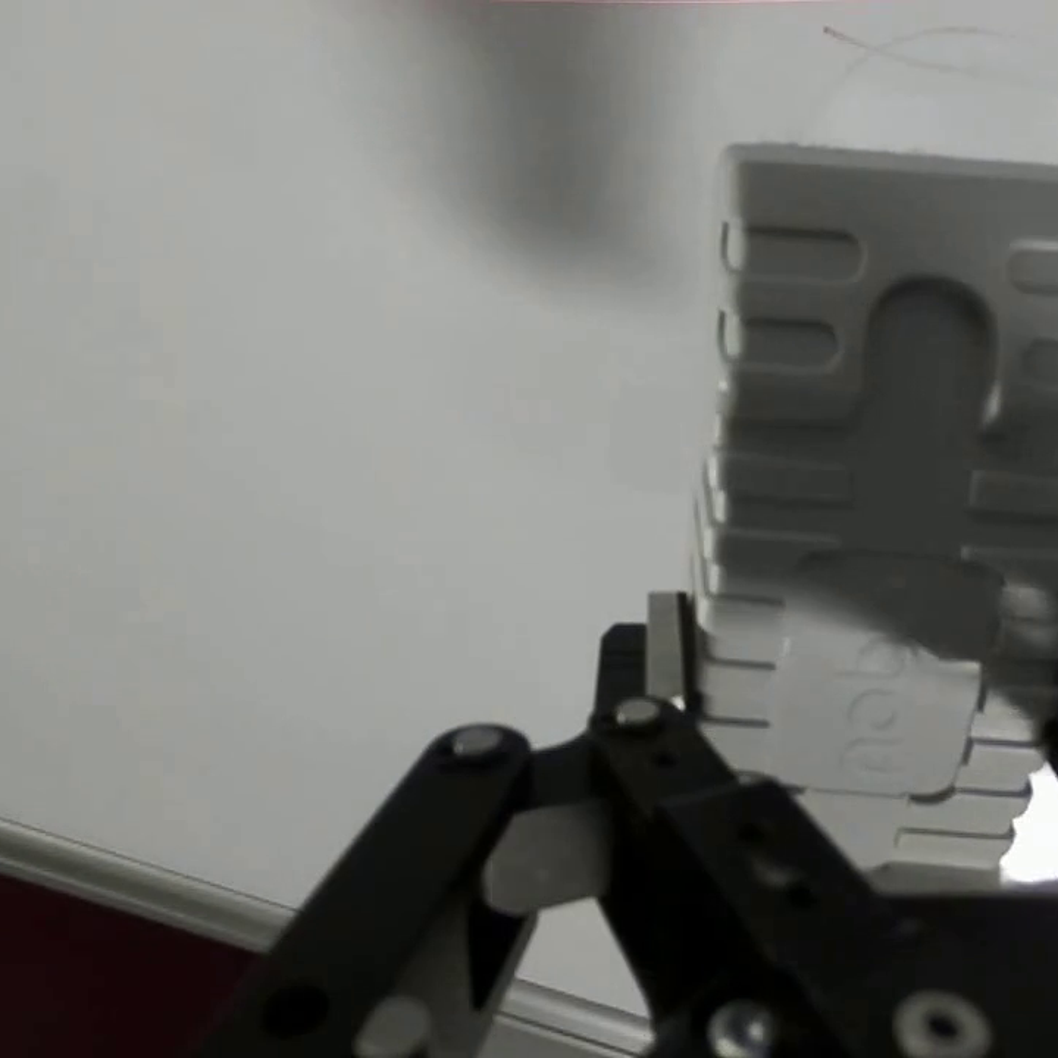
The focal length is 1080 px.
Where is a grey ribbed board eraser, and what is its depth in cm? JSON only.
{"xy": [932, 310], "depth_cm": 13.6}
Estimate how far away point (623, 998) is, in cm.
51.4
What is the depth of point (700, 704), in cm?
15.4
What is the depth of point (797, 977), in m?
0.078
